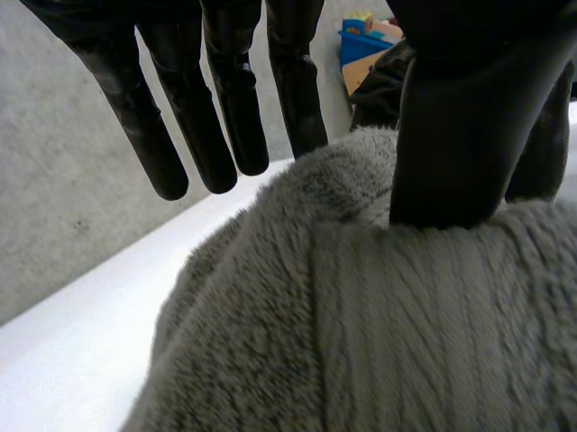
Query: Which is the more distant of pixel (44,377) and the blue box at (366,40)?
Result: The blue box at (366,40).
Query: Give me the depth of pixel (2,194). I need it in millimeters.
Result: 506 mm.
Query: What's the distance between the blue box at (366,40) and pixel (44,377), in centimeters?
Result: 119 cm.
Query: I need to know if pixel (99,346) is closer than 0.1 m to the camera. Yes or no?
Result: No.
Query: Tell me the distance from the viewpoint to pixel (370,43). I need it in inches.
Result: 45 in.
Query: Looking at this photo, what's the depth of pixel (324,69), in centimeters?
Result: 119 cm.
